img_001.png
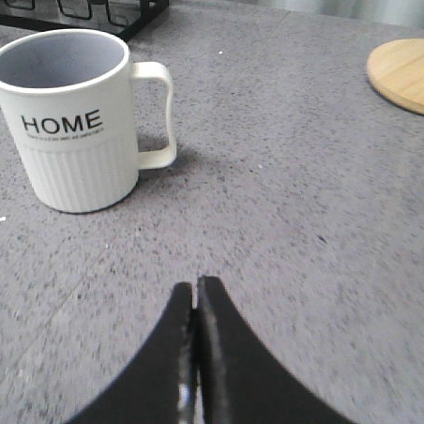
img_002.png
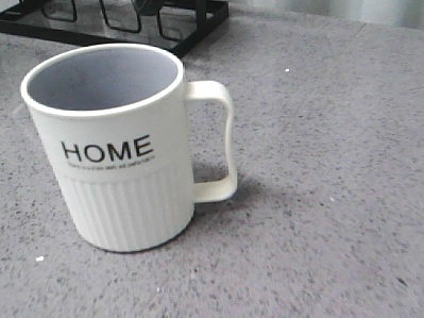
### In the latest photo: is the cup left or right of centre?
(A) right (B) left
B

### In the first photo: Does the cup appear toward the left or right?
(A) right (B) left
B

